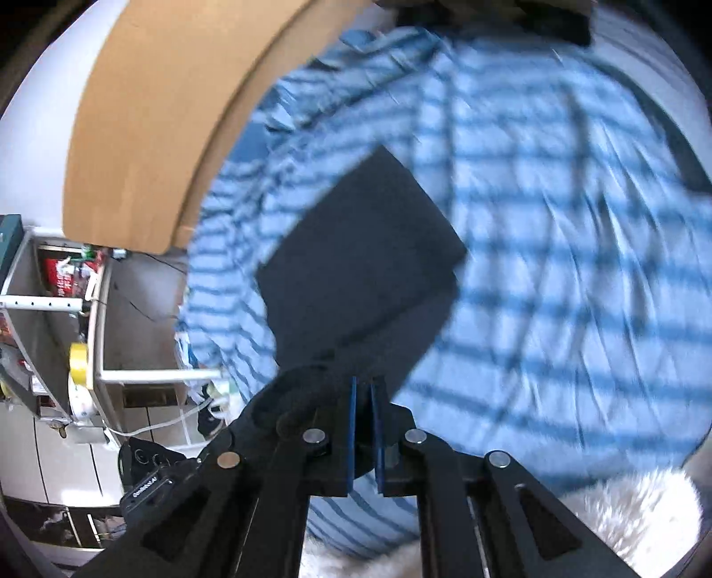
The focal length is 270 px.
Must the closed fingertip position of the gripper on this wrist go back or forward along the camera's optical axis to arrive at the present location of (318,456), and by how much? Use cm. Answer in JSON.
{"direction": "back", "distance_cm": 5.5}

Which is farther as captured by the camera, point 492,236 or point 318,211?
point 318,211

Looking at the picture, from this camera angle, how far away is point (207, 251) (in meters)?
0.477

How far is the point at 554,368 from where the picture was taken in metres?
0.156

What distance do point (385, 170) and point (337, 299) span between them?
142 millimetres

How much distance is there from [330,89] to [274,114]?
0.144m

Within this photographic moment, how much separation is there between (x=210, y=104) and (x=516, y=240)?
0.606m

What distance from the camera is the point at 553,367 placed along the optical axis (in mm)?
156

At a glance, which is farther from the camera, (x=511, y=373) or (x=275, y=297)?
(x=275, y=297)

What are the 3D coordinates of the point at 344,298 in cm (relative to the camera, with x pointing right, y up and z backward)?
(-1.3, 0.8, -27.2)

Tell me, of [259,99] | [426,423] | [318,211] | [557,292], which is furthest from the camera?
[259,99]

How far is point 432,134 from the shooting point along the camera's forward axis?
0.216 m

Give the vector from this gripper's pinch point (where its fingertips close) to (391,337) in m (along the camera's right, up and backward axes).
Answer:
(0.028, 0.009, -0.107)

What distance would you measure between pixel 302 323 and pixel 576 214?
28.9cm

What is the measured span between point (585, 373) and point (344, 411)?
171 millimetres

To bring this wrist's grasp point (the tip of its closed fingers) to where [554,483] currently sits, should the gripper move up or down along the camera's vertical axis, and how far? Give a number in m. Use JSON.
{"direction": "down", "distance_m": 0.103}

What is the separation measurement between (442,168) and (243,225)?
0.335m

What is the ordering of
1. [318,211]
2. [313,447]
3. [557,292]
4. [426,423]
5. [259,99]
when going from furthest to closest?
1. [259,99]
2. [318,211]
3. [426,423]
4. [557,292]
5. [313,447]

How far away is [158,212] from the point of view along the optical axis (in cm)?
48.7

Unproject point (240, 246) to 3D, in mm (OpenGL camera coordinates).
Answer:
(-193, 98, -417)

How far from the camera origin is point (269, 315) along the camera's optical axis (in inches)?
13.96

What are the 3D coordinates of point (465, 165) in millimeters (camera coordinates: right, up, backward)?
(92, 120, -198)

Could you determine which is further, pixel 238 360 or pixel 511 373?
pixel 238 360

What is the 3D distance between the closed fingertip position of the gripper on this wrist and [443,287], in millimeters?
123

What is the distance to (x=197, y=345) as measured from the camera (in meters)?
0.485

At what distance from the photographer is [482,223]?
194 millimetres

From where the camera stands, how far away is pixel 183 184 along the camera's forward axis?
19.14 inches
